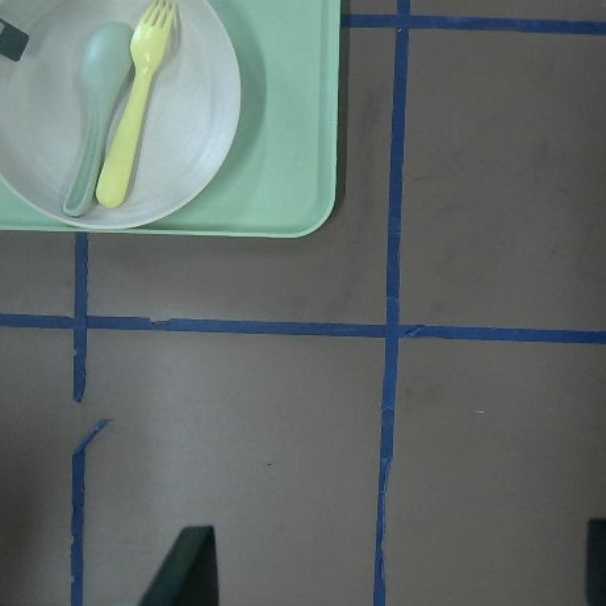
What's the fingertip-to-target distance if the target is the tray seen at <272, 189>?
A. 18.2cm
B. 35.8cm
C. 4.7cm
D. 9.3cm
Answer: B. 35.8cm
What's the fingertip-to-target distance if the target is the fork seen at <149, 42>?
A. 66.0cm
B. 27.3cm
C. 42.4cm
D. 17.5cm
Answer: C. 42.4cm
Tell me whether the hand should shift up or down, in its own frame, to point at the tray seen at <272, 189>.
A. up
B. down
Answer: A. up
